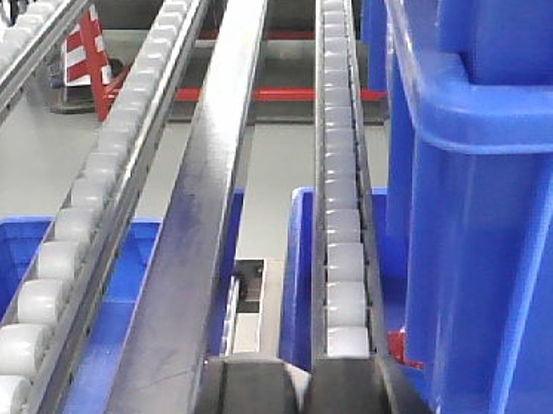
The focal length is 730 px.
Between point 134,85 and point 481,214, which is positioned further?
point 134,85

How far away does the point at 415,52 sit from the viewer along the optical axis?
0.252 meters

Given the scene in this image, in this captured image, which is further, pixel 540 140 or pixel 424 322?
pixel 424 322

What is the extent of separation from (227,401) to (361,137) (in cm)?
50.8

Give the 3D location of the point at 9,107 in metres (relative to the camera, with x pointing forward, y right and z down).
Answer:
(0.664, -0.238, -0.089)

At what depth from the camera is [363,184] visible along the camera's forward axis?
0.529 metres

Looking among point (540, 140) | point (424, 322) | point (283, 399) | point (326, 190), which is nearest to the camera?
point (283, 399)

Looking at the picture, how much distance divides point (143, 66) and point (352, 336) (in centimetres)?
39.2

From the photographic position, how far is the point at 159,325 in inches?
13.49

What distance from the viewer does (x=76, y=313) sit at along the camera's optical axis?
1.375 feet

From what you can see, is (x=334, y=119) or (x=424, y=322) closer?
(x=424, y=322)

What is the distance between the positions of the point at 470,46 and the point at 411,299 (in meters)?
0.138

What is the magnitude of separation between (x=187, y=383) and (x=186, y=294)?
0.061 metres

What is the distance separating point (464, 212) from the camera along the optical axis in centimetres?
25.3

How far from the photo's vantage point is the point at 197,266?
0.384 metres

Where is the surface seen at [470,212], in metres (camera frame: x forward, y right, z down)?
(0.251, 0.067, 0.002)

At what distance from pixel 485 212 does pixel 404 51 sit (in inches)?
2.66

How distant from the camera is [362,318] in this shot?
0.401 m

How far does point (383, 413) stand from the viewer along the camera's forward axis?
9.5cm

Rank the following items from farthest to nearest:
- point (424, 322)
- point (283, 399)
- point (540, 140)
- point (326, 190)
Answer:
point (326, 190) > point (424, 322) > point (540, 140) > point (283, 399)

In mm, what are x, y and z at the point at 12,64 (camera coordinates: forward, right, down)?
(704, -250, -135)

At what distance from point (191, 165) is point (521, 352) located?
0.871 feet

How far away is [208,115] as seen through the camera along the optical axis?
22.28 inches
